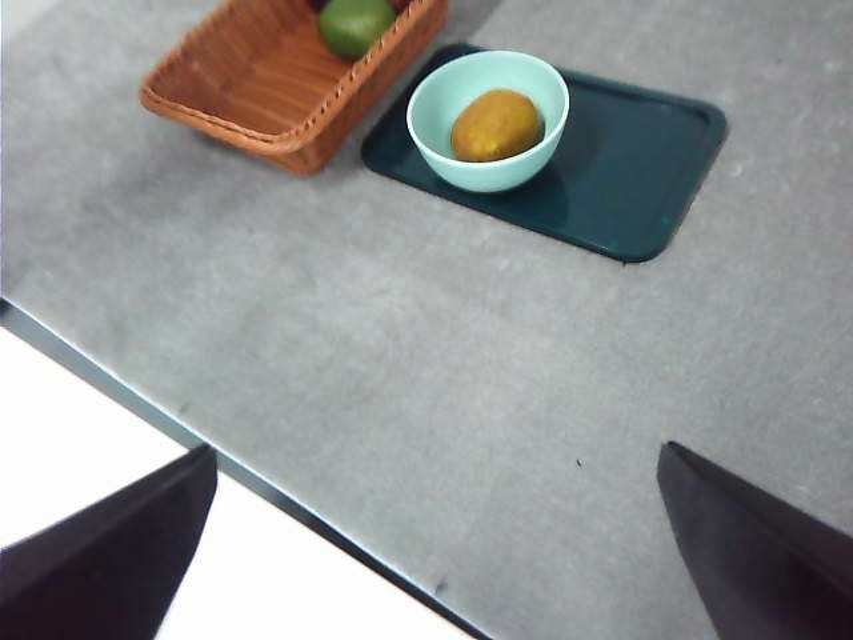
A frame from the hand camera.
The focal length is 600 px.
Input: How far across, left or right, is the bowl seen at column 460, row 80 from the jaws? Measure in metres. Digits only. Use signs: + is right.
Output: 0.019
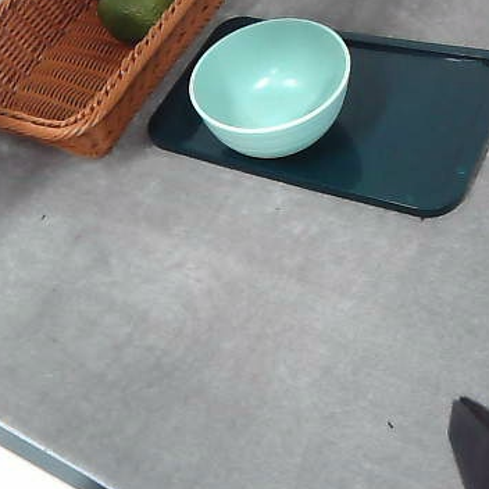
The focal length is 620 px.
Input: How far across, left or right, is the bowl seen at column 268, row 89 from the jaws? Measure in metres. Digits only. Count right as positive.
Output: 0.040
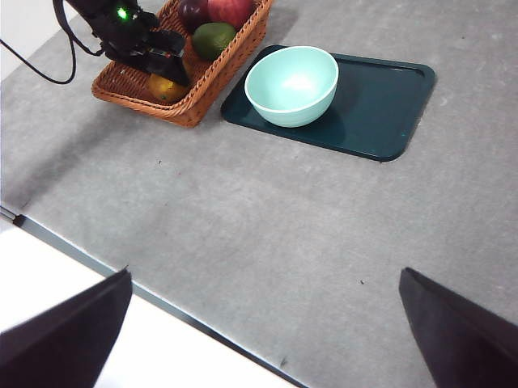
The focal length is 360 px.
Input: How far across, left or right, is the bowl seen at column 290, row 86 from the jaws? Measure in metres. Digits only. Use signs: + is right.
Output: 0.035
